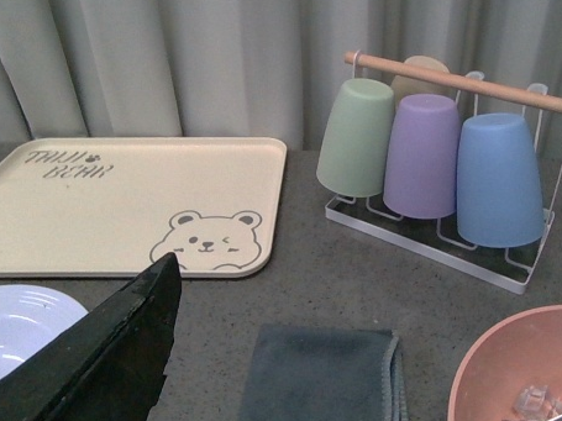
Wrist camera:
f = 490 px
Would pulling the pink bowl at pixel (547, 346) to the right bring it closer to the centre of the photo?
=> no
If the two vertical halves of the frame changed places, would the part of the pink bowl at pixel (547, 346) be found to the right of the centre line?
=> no
